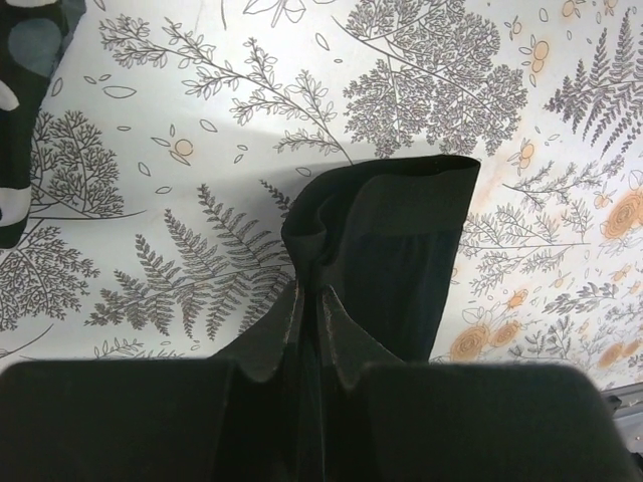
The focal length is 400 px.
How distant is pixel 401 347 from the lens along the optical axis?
287mm

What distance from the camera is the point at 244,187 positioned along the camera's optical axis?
0.19 m

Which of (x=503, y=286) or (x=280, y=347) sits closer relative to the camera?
(x=280, y=347)

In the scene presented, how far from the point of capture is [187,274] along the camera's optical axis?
200 mm

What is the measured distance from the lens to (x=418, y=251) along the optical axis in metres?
0.25

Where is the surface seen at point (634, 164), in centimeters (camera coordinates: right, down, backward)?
(25.0, -6.3, -30.3)

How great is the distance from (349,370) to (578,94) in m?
0.27

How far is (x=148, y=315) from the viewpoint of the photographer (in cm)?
20.3

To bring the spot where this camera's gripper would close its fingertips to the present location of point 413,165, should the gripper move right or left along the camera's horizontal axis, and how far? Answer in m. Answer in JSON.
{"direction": "right", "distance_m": 0.056}

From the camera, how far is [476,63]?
20.8 centimetres

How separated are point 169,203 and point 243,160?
39 mm

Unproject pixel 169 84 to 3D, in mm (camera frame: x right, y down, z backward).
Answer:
(-58, -64, -158)

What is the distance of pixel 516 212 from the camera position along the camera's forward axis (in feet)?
0.90

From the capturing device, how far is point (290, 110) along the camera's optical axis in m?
0.18

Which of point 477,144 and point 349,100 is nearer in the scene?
point 349,100

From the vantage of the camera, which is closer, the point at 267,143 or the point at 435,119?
the point at 267,143

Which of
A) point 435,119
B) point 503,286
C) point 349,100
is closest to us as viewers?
point 349,100

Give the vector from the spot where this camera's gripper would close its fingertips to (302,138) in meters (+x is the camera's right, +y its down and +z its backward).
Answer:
(-0.004, -0.069, -0.041)

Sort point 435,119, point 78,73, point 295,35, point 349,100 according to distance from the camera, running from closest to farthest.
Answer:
point 78,73 → point 295,35 → point 349,100 → point 435,119

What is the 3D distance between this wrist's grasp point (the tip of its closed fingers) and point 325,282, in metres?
0.007

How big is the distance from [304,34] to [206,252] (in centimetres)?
11.1

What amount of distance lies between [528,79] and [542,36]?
0.073 feet

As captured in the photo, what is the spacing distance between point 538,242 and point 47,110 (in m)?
0.32

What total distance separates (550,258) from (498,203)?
0.10m

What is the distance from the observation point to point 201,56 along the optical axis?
15.8cm

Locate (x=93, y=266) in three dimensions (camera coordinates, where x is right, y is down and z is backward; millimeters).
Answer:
(-101, 10, -180)

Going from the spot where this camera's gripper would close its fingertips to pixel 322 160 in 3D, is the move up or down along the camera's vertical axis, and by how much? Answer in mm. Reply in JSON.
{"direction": "up", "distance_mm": 61}
